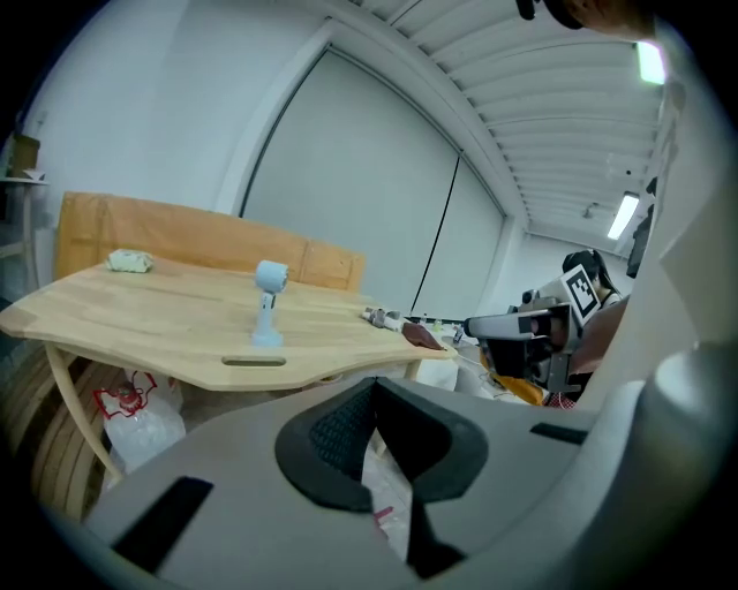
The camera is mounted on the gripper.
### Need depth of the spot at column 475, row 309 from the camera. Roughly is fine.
About 295 cm

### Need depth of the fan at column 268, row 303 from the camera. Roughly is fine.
About 33 cm

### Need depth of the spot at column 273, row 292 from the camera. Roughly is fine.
About 33 cm

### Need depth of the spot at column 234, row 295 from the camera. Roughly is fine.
About 51 cm

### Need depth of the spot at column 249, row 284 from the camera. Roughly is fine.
About 67 cm

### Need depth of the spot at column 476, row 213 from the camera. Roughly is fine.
About 210 cm

